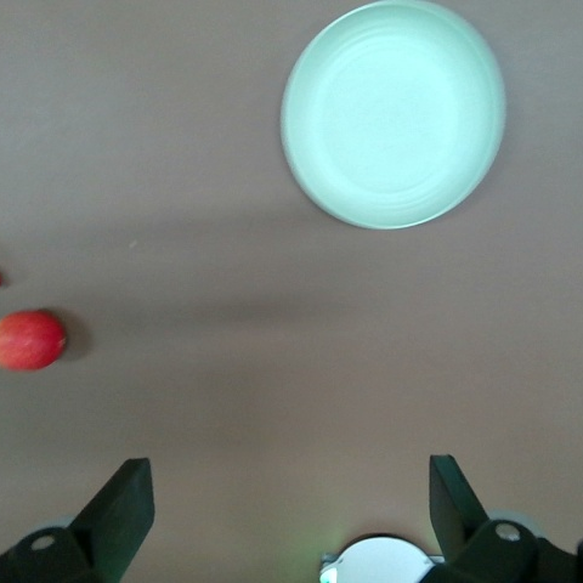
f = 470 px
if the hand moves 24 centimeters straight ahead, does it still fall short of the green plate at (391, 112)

Yes

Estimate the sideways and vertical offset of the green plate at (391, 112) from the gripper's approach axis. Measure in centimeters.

Right 8.9 centimeters and up 21.3 centimeters

